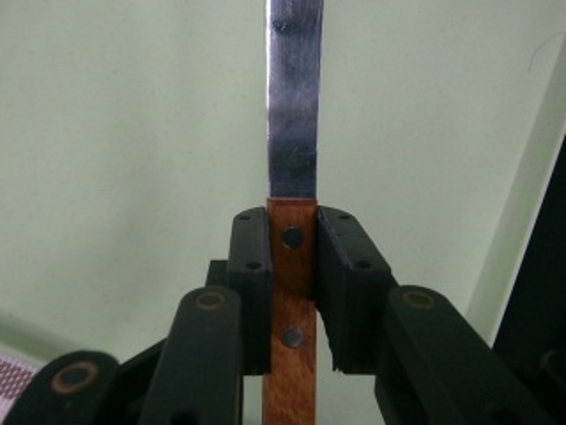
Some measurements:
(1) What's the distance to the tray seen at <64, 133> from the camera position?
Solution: 15.0 cm.
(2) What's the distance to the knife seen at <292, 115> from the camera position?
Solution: 9.2 cm.
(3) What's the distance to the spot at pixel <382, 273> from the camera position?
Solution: 7.2 cm.
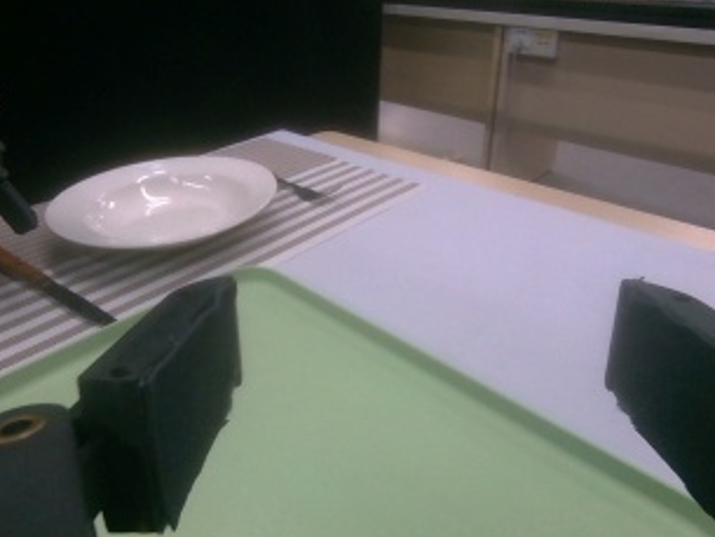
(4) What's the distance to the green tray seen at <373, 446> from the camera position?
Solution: 28.3 cm.
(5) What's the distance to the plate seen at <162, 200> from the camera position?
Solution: 54.7 cm.
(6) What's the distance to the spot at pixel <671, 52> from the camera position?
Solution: 95.1 cm.
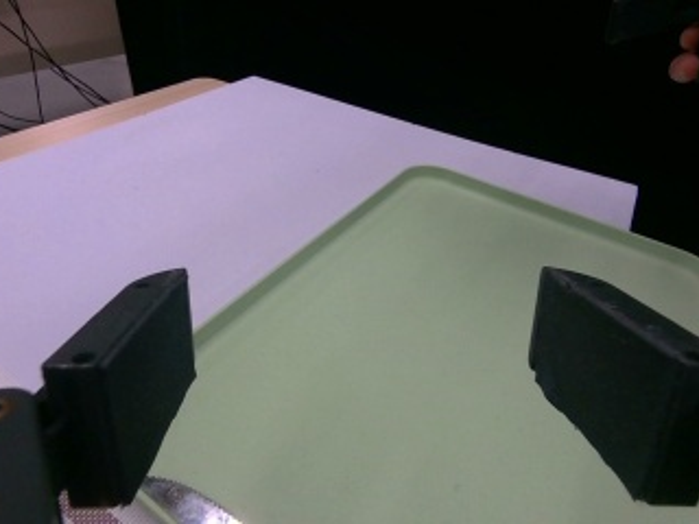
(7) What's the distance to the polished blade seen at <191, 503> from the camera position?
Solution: 20.5 cm.
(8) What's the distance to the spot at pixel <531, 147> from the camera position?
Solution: 86.9 cm.
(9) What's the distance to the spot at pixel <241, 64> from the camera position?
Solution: 107.7 cm.
